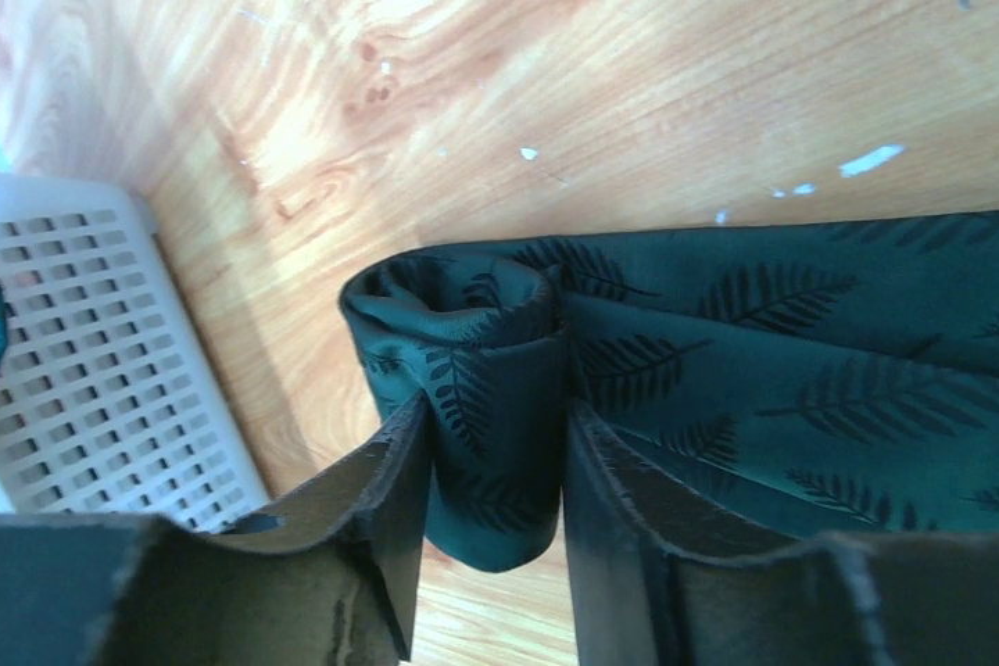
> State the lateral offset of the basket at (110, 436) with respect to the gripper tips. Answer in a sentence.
Centering the tool tip on the basket calls for a sideways translation of 16.9 centimetres left.
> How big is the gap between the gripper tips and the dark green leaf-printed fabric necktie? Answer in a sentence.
Measured from the fingertips, the dark green leaf-printed fabric necktie is 7.5 centimetres away.
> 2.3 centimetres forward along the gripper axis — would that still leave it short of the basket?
Yes
